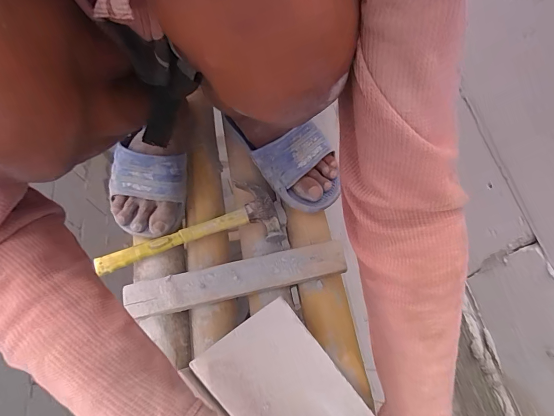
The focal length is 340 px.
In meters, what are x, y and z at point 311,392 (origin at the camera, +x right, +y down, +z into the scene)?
(0.037, 0.195, 0.346)

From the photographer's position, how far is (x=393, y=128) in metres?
0.20

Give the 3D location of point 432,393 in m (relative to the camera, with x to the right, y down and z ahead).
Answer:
(0.125, 0.149, 0.259)

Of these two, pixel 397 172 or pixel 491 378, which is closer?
pixel 397 172

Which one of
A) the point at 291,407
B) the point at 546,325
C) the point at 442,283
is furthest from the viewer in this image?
the point at 546,325

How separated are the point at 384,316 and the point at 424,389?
0.07m

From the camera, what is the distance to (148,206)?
510mm

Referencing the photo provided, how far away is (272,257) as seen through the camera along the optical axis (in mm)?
461

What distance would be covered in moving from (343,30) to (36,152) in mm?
172

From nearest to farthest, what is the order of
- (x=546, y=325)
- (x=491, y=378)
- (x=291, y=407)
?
1. (x=291, y=407)
2. (x=546, y=325)
3. (x=491, y=378)

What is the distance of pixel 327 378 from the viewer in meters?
0.35

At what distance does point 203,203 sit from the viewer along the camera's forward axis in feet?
1.80

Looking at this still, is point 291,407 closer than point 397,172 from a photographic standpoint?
No

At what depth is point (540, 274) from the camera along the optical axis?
0.39 metres

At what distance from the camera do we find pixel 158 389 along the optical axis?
202 millimetres

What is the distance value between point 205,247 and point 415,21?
1.350 ft

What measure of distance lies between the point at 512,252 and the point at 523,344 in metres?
0.13

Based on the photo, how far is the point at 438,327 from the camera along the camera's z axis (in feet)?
0.81

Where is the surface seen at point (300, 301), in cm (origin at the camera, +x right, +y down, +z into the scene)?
(3.4, 13.3, 47.4)

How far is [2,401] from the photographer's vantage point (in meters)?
0.87

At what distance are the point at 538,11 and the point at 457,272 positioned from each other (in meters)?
0.32

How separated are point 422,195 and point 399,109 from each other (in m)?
0.06

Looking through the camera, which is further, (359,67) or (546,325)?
(546,325)
